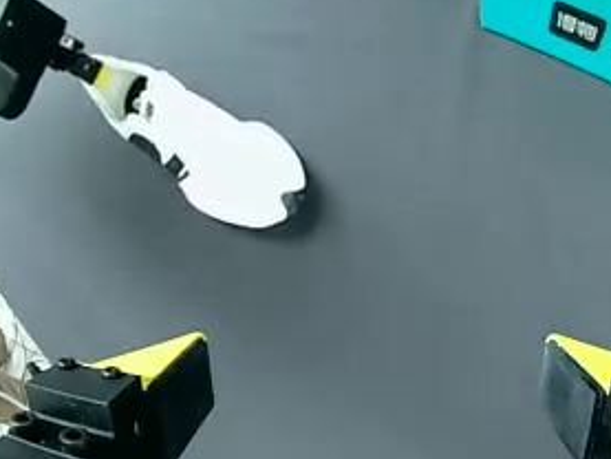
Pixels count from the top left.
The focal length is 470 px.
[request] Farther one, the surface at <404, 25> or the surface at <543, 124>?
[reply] The surface at <404, 25>, by depth.
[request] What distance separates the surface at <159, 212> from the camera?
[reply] The depth is 56.2 cm.
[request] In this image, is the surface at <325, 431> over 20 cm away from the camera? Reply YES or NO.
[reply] YES
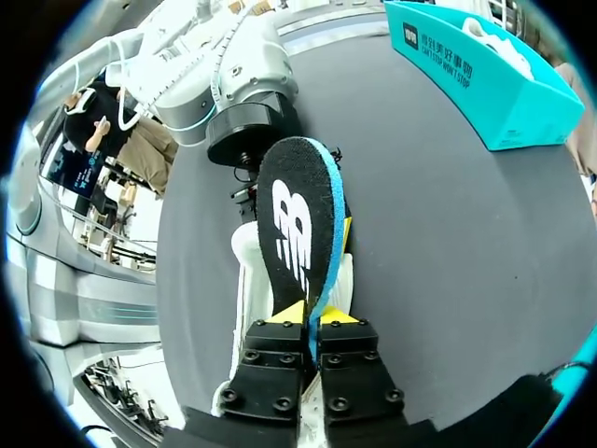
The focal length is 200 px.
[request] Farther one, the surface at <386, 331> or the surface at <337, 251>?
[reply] The surface at <386, 331>, by depth.
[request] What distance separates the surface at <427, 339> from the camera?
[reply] The depth is 15.5 cm.
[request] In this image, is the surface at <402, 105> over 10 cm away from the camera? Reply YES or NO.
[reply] YES
